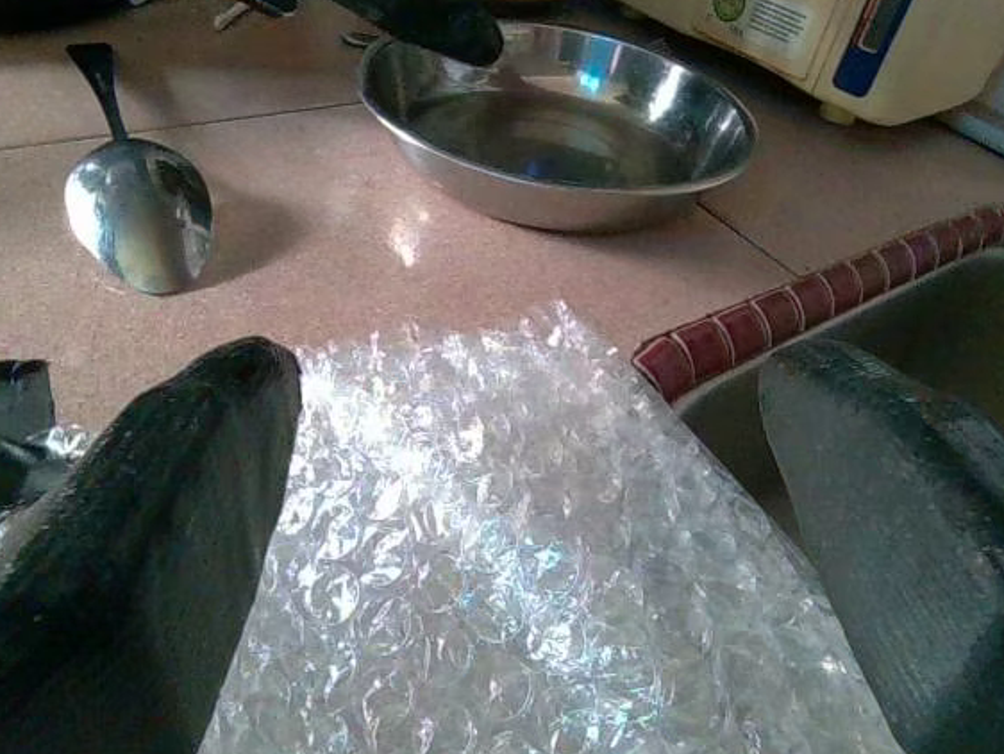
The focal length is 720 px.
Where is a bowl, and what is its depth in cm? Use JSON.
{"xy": [586, 131], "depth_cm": 33.3}
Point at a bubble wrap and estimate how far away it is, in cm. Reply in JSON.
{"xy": [518, 576], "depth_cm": 13.1}
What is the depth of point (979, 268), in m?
0.324
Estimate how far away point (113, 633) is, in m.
0.055
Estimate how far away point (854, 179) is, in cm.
33.5
